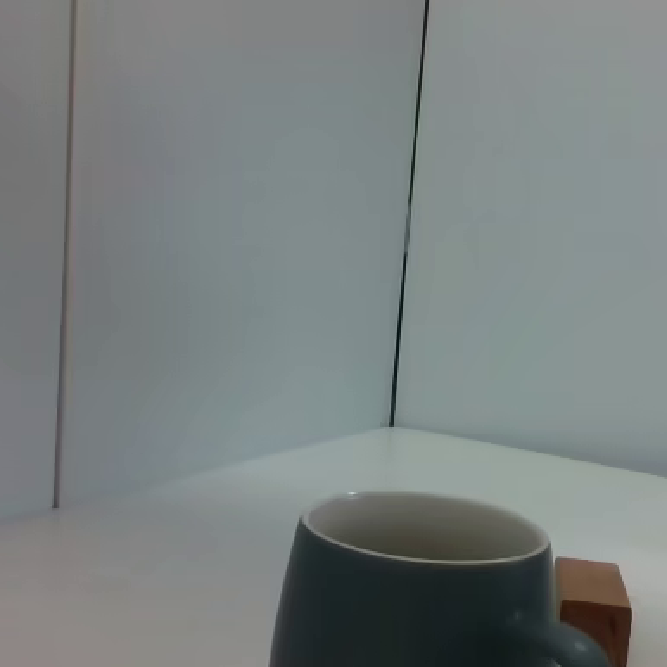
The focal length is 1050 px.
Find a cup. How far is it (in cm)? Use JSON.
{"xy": [419, 645], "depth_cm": 29.1}
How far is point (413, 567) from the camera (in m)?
0.29
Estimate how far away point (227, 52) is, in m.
0.68
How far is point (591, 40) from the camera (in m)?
0.85
